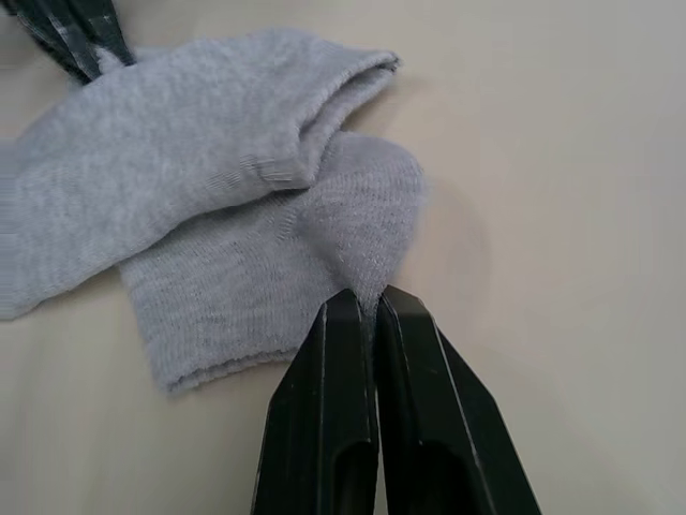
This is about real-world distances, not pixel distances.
From the spot at pixel column 354, row 268 to the spot at pixel column 73, row 187 it is 11 centimeters.
The scene depth at the spot at pixel column 146, row 391 is 11 centimeters.
In the real scene, the spot at pixel column 551, row 474 and the spot at pixel column 89, row 49 are separated by 23 centimeters, point to point.
The spot at pixel column 73, row 187 is at a depth of 15 centimeters.
